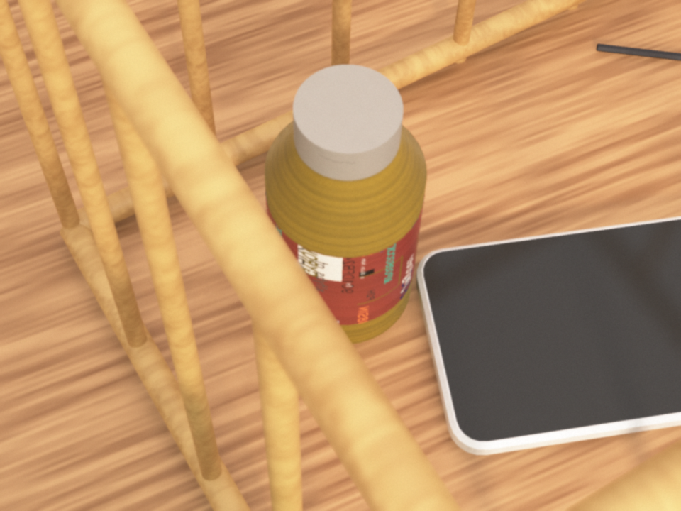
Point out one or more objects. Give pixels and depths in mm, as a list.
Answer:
- bottle (350, 195): 329 mm

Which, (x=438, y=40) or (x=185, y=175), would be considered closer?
(x=185, y=175)

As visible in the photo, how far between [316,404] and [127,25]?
6.8 cm

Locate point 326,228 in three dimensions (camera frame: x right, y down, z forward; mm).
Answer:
(-4, -8, 335)

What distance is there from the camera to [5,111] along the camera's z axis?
1.449 feet

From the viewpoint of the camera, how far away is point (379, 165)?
0.325 m

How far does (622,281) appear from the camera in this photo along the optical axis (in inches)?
15.78

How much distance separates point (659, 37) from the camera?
0.464m

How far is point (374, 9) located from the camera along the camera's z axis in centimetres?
46.9

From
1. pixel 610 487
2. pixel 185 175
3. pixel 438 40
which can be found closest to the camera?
pixel 610 487

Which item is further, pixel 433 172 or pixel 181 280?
pixel 433 172

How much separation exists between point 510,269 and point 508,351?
3.1 centimetres

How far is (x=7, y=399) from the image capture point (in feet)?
1.263

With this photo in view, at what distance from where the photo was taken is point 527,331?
391mm

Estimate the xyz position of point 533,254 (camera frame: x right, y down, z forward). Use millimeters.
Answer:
(66, 0, 405)

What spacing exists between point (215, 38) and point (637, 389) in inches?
8.18

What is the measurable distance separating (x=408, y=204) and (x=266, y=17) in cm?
15.7

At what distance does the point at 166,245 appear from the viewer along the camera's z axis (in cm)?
23.9
